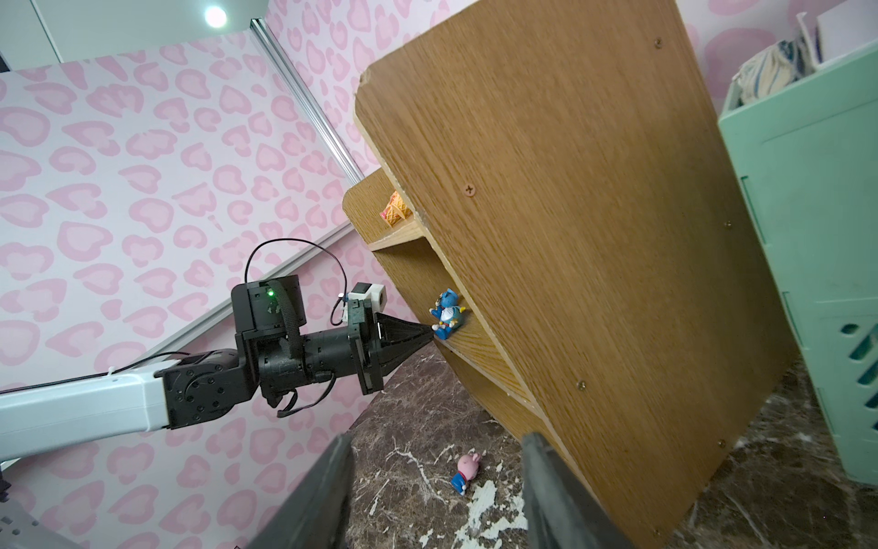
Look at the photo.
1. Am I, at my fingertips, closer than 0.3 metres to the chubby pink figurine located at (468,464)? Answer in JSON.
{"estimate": false}
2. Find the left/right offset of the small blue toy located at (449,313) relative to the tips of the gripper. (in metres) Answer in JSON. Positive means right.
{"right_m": 0.017}
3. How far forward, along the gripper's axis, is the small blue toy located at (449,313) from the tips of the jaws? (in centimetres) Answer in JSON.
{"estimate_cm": 30.9}
